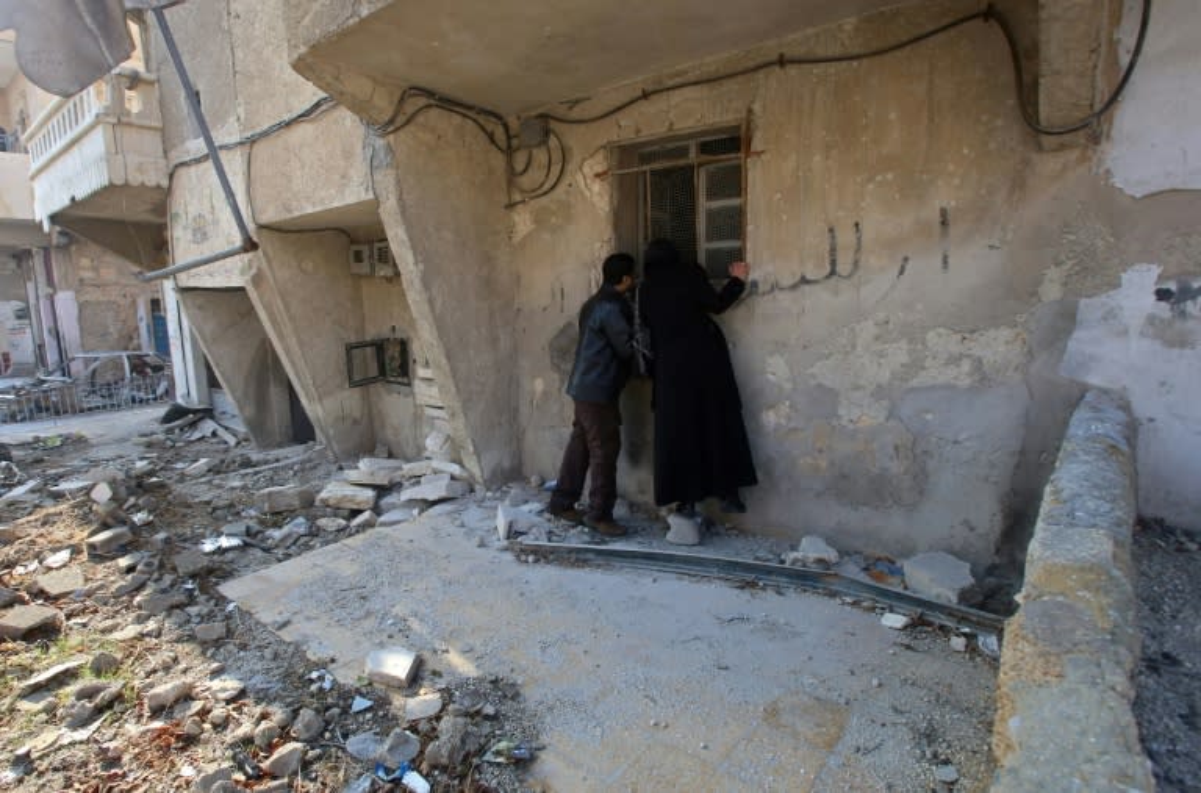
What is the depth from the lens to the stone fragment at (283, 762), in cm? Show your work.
Opposite edges: (269, 776), (304, 744)
True span across the view ≈ 17.7 cm
Span in the image = √((304 − 269)² + (776 − 744)²) = 47 px
Focal length ≈ 650 px
Distance from the camera = focal length × true span ÷ span in the image = 650 × 17.7 ÷ 47 = 244.8 cm
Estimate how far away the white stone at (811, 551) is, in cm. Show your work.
Opposite edges: (783, 554), (840, 559)
True span across the view ≈ 32.7 cm
Span in the image = √((840 − 783)² + (559 − 554)²) = 57 px
Distance from the camera = focal length × true span ÷ span in the image = 650 × 32.7 ÷ 57 = 372.9 cm
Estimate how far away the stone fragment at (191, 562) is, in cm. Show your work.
Opposite edges: (172, 562), (211, 562)
True span across the view ≈ 24.6 cm
Span in the image = 211 − 172 = 39 px
Distance from the camera = focal length × true span ÷ span in the image = 650 × 24.6 ÷ 39 = 410.0 cm
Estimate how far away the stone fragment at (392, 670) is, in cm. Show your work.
Opposite edges: (364, 667), (419, 667)
True span across the view ≈ 24.5 cm
Span in the image = 419 − 364 = 55 px
Distance from the camera = focal length × true span ÷ span in the image = 650 × 24.5 ÷ 55 = 289.5 cm
